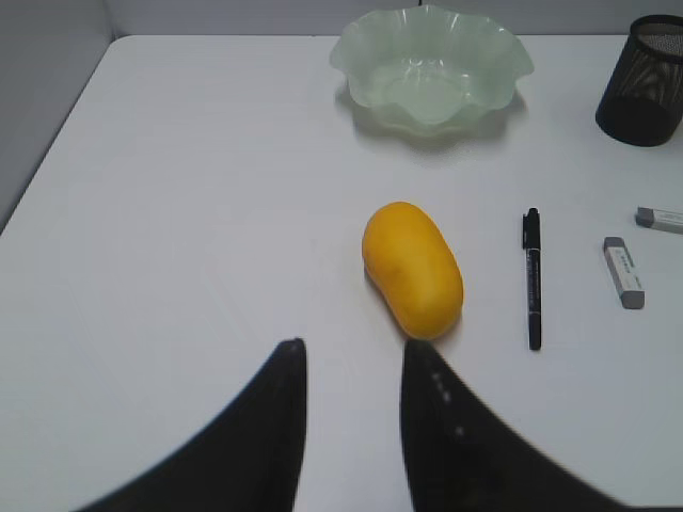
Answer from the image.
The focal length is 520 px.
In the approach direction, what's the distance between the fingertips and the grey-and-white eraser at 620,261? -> 12in.
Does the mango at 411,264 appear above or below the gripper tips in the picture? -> Above.
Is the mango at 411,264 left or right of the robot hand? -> Right.
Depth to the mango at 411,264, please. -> 15in.
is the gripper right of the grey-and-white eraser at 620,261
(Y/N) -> N.
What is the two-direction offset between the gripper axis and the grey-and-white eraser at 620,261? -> 9in to the right; 4in down.
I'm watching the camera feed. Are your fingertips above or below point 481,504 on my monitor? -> Above.
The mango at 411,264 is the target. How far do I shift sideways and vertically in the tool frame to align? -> 2in to the right; 3in down.
